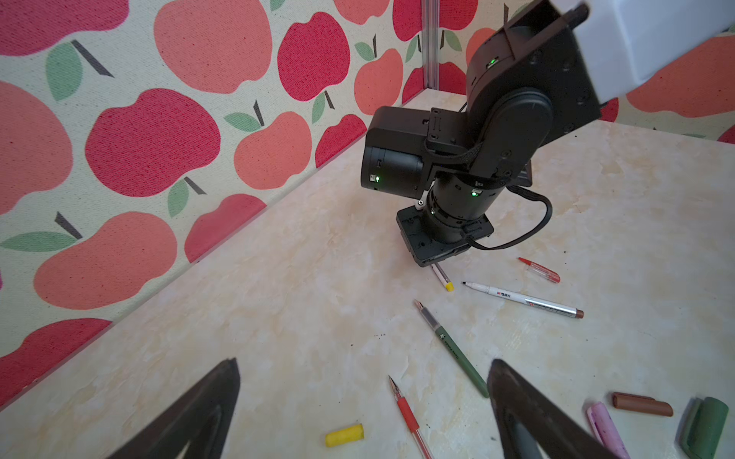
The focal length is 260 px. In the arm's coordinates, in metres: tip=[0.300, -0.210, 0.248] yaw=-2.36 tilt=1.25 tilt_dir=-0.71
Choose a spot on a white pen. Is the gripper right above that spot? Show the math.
White pen: pixel (516, 297)
Going straight down, the gripper lands at: (414, 448)
Gap right in the picture ≈ 0.152 m
Gap up in the picture ≈ 0.135 m
Picture right, in the arm's axes = (cos(yaw), sin(yaw)) = (cos(-2.36), sin(-2.36)) = (-0.710, -0.704)
Picture up, in the arm's axes = (-sin(yaw), cos(yaw)) = (0.704, -0.710)
Move = gap right × picture right + gap up × picture up = 0.152 × (-0.710, -0.704) + 0.135 × (0.704, -0.710) = (-0.013, -0.203) m
Goal = tip + move = (0.300, -0.210) + (-0.013, -0.203) = (0.287, -0.413) m
Length of the move = √((-0.013)² + (-0.203)²) = 0.203 m
Lined up (within 0.02 m)? 0.203 ≥ 0.02, so no
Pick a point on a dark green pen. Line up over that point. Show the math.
Dark green pen: pixel (476, 378)
Going straight down, the gripper lands at: (414, 448)
Gap right in the picture ≈ 0.076 m
Gap up in the picture ≈ 0.053 m
Picture right, in the arm's axes = (cos(yaw), sin(yaw)) = (cos(-2.36), sin(-2.36)) = (-0.710, -0.704)
Picture up, in the arm's axes = (-sin(yaw), cos(yaw)) = (0.704, -0.710)
Move = gap right × picture right + gap up × picture up = 0.076 × (-0.710, -0.704) + 0.053 × (0.704, -0.710) = (-0.017, -0.091) m
Goal = tip + move = (0.300, -0.210) + (-0.017, -0.091) = (0.283, -0.301) m
Length of the move = √((-0.017)² + (-0.091)²) = 0.093 m
Already lined up (within 0.02 m)? 0.093 ≥ 0.02, so no
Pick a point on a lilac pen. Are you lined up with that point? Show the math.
Lilac pen: pixel (603, 427)
Going straight down, the gripper lands at: (414, 448)
Gap right in the picture ≈ 0.175 m
Gap up in the picture ≈ 0.007 m
Picture right, in the arm's axes = (cos(yaw), sin(yaw)) = (cos(-2.36), sin(-2.36)) = (-0.710, -0.704)
Picture up, in the arm's axes = (-sin(yaw), cos(yaw)) = (0.704, -0.710)
Move = gap right × picture right + gap up × picture up = 0.175 × (-0.710, -0.704) + 0.007 × (0.704, -0.710) = (-0.119, -0.128) m
Goal = tip + move = (0.300, -0.210) + (-0.119, -0.128) = (0.181, -0.338) m
Length of the move = √((-0.119)² + (-0.128)²) = 0.175 m
Lined up (within 0.02 m)? 0.175 ≥ 0.02, so no
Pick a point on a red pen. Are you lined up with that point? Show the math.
Red pen: pixel (537, 268)
Going straight down, the gripper lands at: (414, 448)
Gap right in the picture ≈ 0.192 m
Gap up in the picture ≈ 0.171 m
Picture right, in the arm's axes = (cos(yaw), sin(yaw)) = (cos(-2.36), sin(-2.36)) = (-0.710, -0.704)
Picture up, in the arm's axes = (-sin(yaw), cos(yaw)) = (0.704, -0.710)
Move = gap right × picture right + gap up × picture up = 0.192 × (-0.710, -0.704) + 0.171 × (0.704, -0.710) = (-0.016, -0.257) m
Goal = tip + move = (0.300, -0.210) + (-0.016, -0.257) = (0.284, -0.467) m
Length of the move = √((-0.016)² + (-0.257)²) = 0.257 m
Lined up (within 0.02 m)? 0.257 ≥ 0.02, so no
